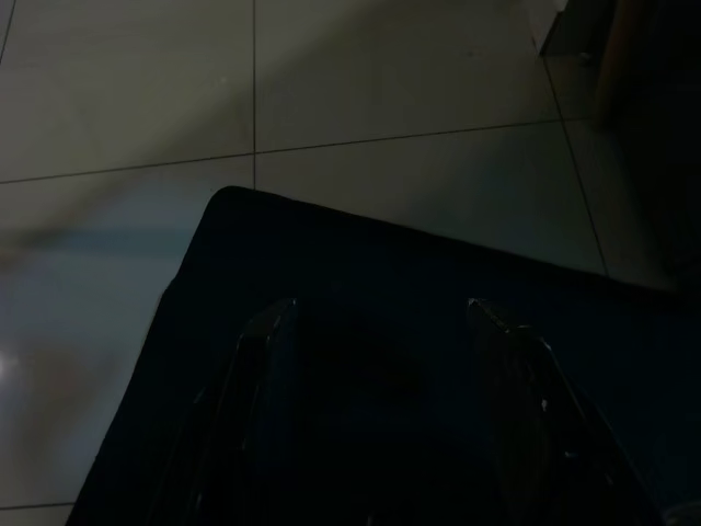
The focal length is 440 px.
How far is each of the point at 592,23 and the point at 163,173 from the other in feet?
2.750

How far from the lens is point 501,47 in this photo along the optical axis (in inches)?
34.20

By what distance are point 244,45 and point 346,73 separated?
22.7 cm

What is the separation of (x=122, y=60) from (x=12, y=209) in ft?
1.220

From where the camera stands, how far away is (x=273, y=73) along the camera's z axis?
883mm

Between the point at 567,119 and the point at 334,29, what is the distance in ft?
1.641

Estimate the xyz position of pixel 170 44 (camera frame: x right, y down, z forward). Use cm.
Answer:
(-38.0, -45.7, 91.6)

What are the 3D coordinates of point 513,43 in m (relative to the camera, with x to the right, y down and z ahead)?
(0.325, -0.435, 0.869)

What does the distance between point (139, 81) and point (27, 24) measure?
0.322 meters

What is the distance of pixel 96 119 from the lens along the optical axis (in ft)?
2.864

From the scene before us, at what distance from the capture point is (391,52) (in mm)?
885

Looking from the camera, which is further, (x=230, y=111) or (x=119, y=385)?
(x=230, y=111)

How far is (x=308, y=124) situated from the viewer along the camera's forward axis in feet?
2.779

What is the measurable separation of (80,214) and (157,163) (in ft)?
0.560

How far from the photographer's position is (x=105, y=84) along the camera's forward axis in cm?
89.5

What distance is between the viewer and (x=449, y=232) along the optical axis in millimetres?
757

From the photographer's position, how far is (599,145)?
0.785 m

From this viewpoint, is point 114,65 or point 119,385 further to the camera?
point 114,65

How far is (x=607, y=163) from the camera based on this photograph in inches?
30.33

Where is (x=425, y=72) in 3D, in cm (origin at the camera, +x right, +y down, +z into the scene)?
(14.9, -37.4, 86.7)
